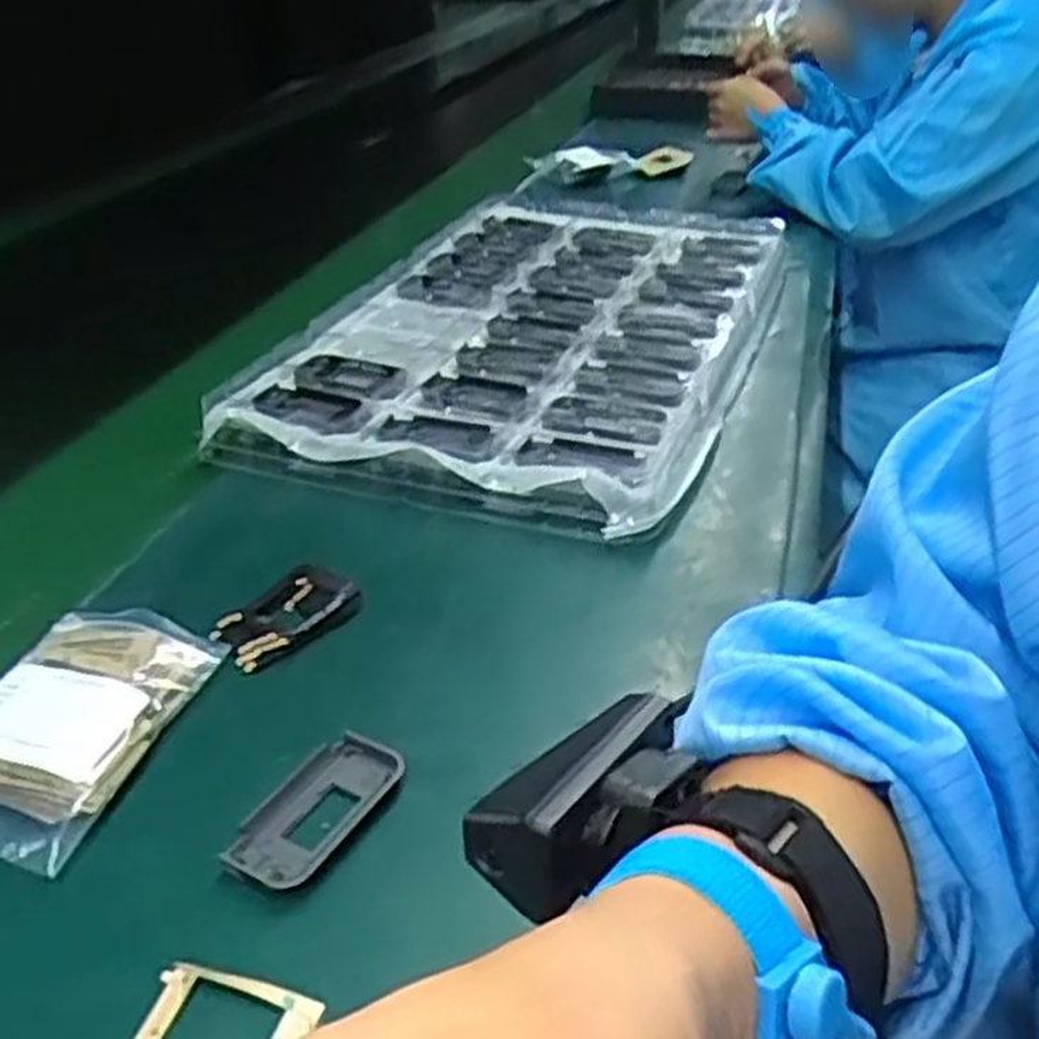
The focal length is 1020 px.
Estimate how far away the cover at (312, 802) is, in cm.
40.2
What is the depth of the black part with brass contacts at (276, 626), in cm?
50.5
